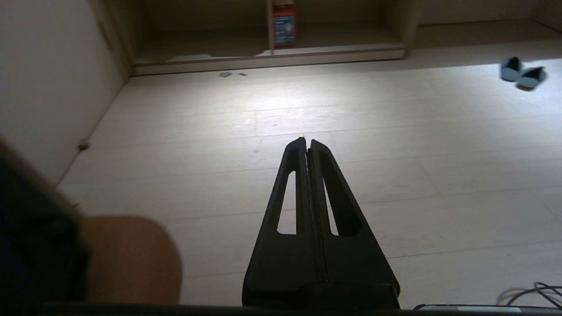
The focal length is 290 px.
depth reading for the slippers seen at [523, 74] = 1.53 m
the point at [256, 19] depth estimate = 1.96 m
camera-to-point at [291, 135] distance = 1.20 m
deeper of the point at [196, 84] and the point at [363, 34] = the point at [363, 34]
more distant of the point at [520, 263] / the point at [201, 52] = the point at [201, 52]
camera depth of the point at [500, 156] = 1.10 m
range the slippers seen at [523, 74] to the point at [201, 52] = 1.80 m
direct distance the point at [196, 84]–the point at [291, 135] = 0.69 m
